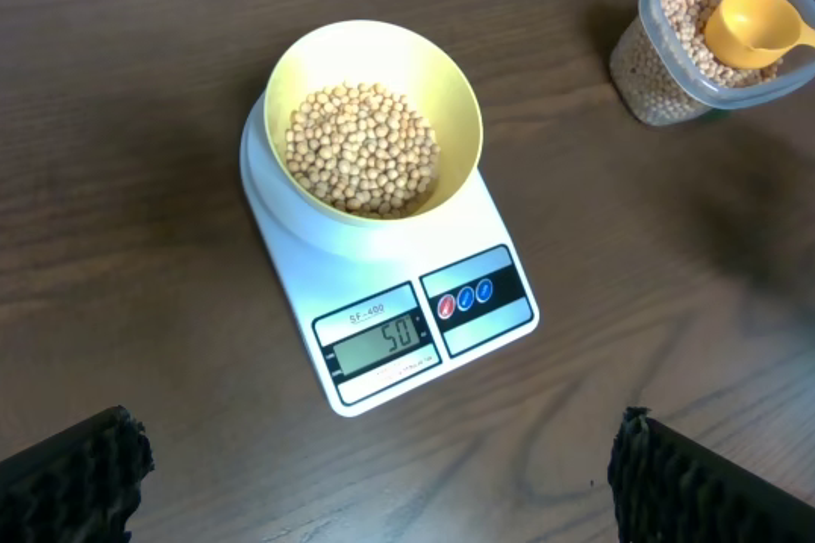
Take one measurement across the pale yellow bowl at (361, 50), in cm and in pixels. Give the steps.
Actual size ≈ 11.6 cm
Edge pixels: (320, 29), (425, 213)
Size in the image = sqrt((425 - 320)^2 + (213 - 29)^2) = 212 px
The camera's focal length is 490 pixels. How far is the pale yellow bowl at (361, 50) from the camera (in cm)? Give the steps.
Distance from the camera = focal length * actual size / size in the image = 490 * 11.6 / 212 = 26.8 cm
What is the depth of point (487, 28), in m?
0.401
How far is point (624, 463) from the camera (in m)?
0.092
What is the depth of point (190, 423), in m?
0.281
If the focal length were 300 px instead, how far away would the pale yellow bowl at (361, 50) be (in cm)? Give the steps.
Distance from the camera = focal length * actual size / size in the image = 300 * 11.6 / 212 = 16.4 cm
